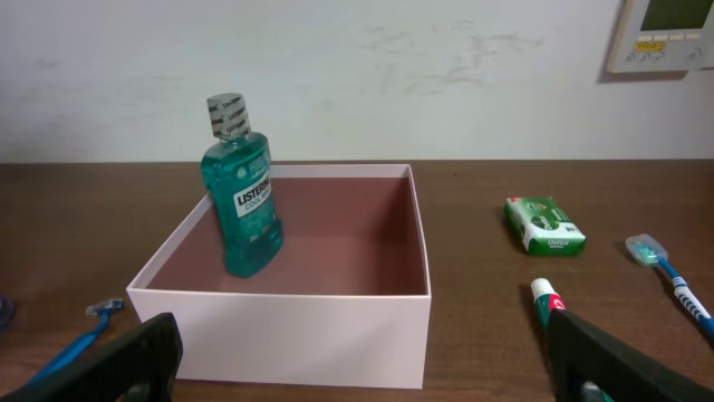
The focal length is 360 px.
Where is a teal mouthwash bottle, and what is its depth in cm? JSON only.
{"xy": [237, 160], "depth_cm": 31.3}
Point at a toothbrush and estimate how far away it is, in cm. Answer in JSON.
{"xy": [648, 251], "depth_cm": 36.6}
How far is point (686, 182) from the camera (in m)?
0.53
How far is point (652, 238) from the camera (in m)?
0.38
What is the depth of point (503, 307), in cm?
32.6
